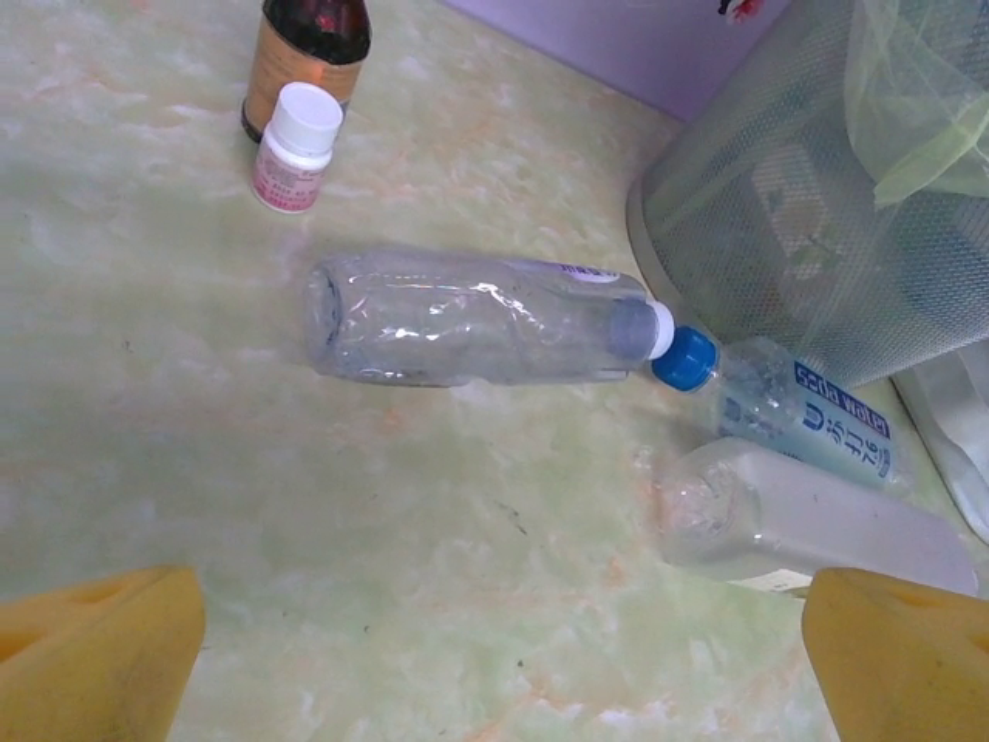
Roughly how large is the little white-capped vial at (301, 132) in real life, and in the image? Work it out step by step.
True span ≈ 5.4 cm
Edge pixels: (278, 209), (315, 87)
Apparent span = √((315 − 278)² + (209 − 87)²) = 127 px
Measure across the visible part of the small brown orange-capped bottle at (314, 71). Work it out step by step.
True span ≈ 4.2 cm
Edge pixels: (253, 59), (355, 79)
Apparent span = √((355 − 253)² + (79 − 59)²) = 104 px
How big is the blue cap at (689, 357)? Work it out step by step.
True span ≈ 3.1 cm
Edge pixels: (669, 385), (705, 336)
Apparent span = √((705 − 669)² + (385 − 336)²) = 61 px
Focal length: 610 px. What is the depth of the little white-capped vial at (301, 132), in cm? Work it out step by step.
Depth = focal length × true span / apparent span = 610 × 5.4 / 127 = 25.9 cm
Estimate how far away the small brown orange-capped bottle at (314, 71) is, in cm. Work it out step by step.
Depth = focal length × true span / apparent span = 610 × 4.2 / 104 = 24.6 cm
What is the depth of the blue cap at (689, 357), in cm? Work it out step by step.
Depth = focal length × true span / apparent span = 610 × 3.1 / 61 = 31.0 cm
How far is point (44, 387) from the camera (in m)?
0.19
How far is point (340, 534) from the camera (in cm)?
22.0
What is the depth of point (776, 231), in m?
0.33
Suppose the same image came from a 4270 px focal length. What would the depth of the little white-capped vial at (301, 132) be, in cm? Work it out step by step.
Depth = focal length × true span / apparent span = 4270 × 5.4 / 127 = 181.6 cm
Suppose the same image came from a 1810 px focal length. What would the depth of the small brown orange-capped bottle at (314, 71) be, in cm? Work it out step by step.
Depth = focal length × true span / apparent span = 1810 × 4.2 / 104 = 73.1 cm
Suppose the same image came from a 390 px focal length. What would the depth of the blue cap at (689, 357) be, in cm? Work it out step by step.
Depth = focal length × true span / apparent span = 390 × 3.1 / 61 = 19.8 cm
